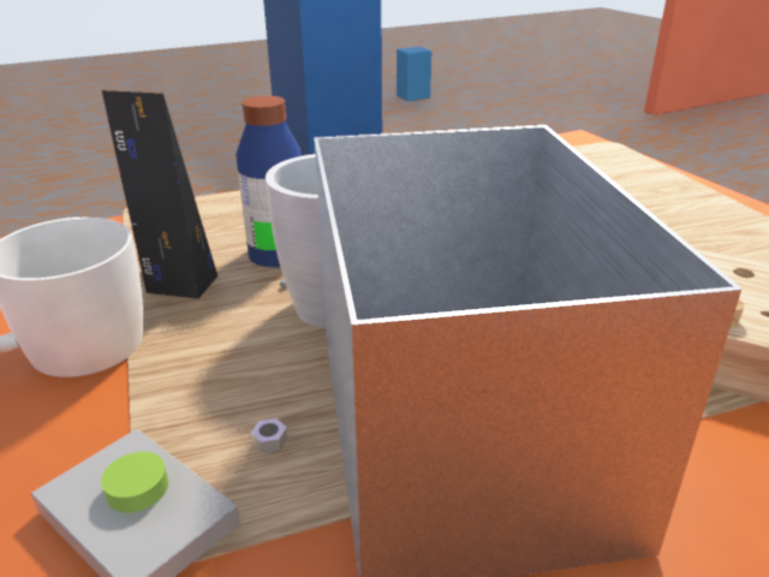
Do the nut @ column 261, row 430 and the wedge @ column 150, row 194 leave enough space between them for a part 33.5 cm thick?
No

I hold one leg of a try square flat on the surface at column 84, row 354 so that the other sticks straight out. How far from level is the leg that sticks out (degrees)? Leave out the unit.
9

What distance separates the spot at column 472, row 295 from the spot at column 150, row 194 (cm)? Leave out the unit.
22.1

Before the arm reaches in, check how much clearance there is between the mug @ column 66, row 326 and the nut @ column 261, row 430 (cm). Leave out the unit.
11.3

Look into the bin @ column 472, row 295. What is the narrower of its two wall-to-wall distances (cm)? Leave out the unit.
12.7

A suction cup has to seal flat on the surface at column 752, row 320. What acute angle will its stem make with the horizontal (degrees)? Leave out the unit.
90

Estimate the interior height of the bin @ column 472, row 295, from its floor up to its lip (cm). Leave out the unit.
13.3

